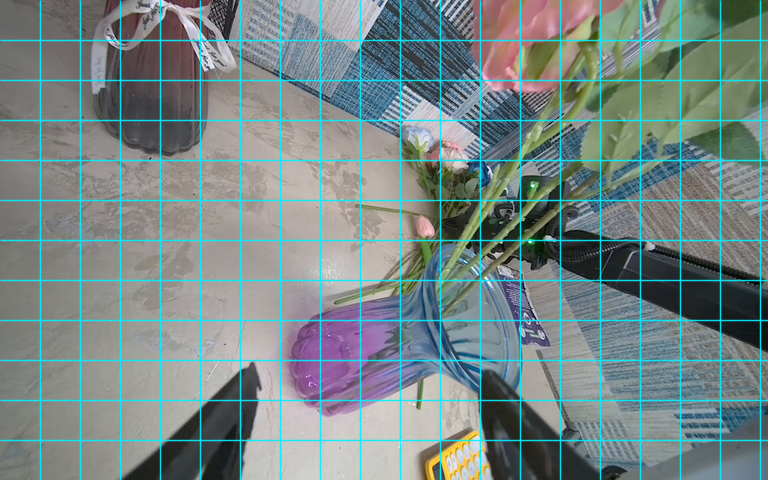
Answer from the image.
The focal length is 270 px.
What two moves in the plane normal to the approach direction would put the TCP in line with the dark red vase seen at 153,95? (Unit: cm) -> The offset is 20.9 cm left and 8.2 cm up.
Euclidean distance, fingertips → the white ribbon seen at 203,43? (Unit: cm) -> It's 28.5 cm.
